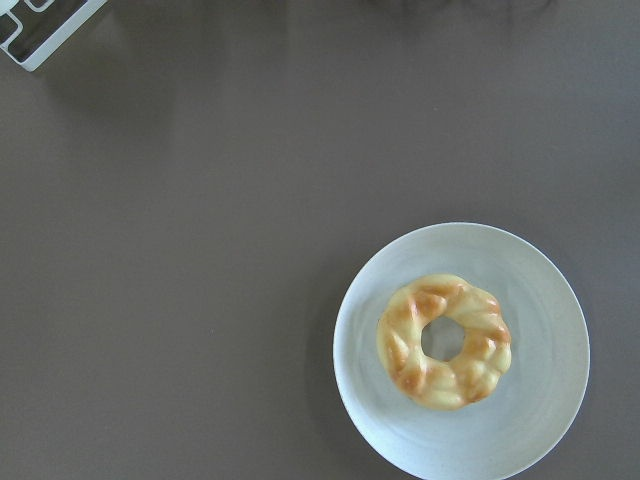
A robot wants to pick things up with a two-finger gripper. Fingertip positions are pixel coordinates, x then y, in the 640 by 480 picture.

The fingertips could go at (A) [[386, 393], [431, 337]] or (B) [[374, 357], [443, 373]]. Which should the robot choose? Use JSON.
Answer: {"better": "A", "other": "finger_hits_object"}

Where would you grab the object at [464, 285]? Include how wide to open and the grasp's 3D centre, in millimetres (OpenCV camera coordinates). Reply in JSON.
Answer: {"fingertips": [[410, 412], [436, 341]], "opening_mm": 59, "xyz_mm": [82, 107, 372]}

